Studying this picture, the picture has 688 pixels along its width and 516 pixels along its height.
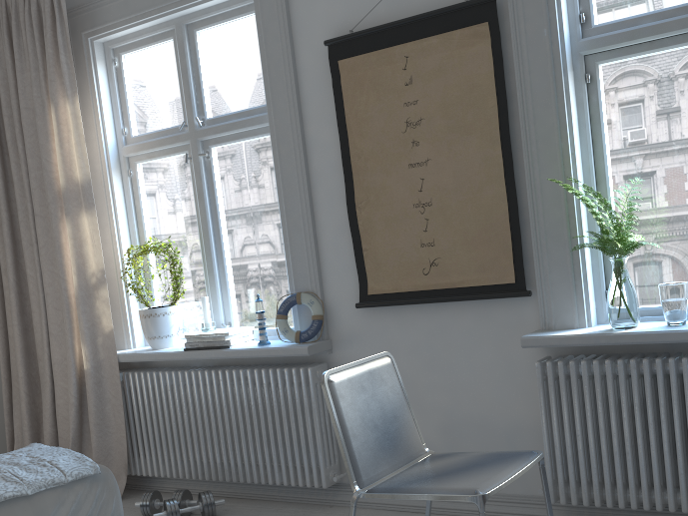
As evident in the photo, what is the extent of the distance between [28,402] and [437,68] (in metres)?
2.77

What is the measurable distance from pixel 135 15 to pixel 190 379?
5.89 ft

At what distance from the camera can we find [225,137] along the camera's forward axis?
169 inches

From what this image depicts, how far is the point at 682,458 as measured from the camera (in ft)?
9.88

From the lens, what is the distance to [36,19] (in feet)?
14.7

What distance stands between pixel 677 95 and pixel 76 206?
2.83 m

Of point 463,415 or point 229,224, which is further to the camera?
point 229,224

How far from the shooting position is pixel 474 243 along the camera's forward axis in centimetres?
349

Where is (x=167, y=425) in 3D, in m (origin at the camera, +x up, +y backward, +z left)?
(-0.83, -4.34, 0.88)

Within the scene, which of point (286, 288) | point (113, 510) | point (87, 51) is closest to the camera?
point (113, 510)

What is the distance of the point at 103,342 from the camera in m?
4.45

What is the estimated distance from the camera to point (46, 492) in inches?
107

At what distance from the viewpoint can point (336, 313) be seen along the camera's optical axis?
3914 mm

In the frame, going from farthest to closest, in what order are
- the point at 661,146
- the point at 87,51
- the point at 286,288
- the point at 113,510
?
the point at 87,51 > the point at 286,288 > the point at 661,146 > the point at 113,510

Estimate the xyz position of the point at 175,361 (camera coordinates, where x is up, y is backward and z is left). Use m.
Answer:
(-0.53, -4.47, 0.86)

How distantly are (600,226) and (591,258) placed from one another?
24cm

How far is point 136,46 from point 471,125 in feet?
6.52

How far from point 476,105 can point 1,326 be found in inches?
113

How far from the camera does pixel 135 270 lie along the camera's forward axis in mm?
4569

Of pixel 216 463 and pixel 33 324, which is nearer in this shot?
pixel 216 463

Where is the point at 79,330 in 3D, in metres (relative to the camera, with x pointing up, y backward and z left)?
(-0.37, -4.52, 1.36)

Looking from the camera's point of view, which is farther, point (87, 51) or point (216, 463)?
point (87, 51)

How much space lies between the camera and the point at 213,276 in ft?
14.4
